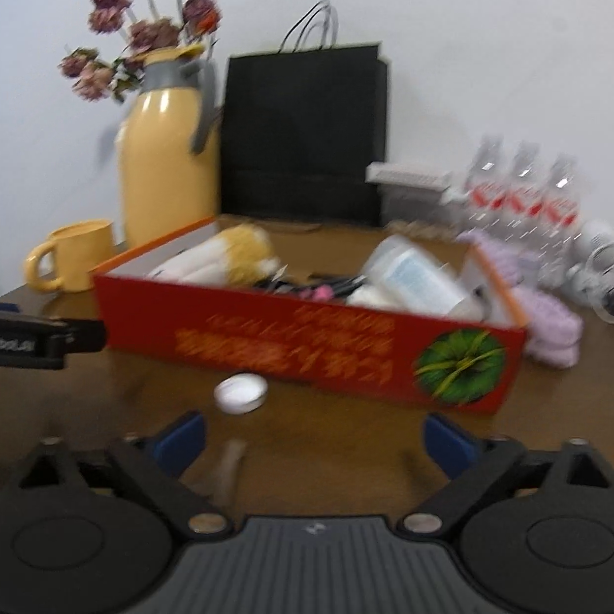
proximity winner the yellow jug at (167, 141) vs the red box	red box
the yellow jug at (167, 141) distance from the white round lid at (241, 392) (cm)	34
the white round lid physical width (cm)	4
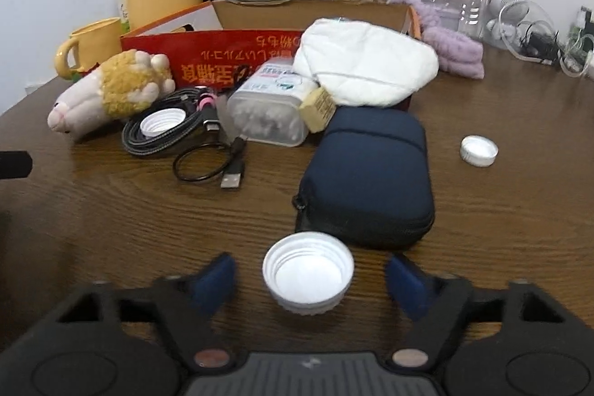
proximity winner the navy pouch vs the box at (215, 59)	navy pouch
the navy pouch at (366, 192) distance from the box at (215, 59) (cm)	24
the navy pouch physical width (cm)	7
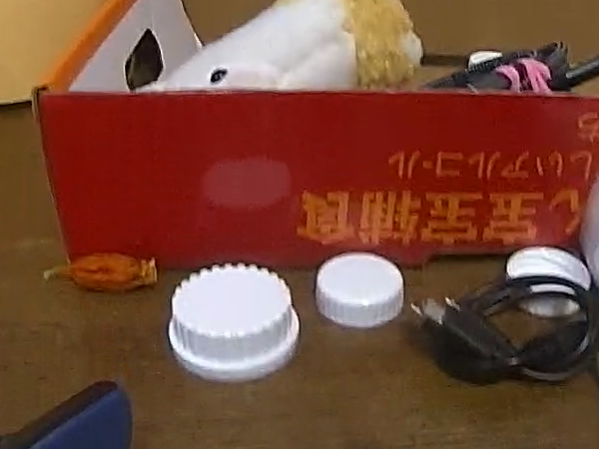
the white cap at (233, 319) distance from the red-and-orange cardboard box at (183, 180) (cm)	5
the white cap at (233, 319) physical width (cm)	4
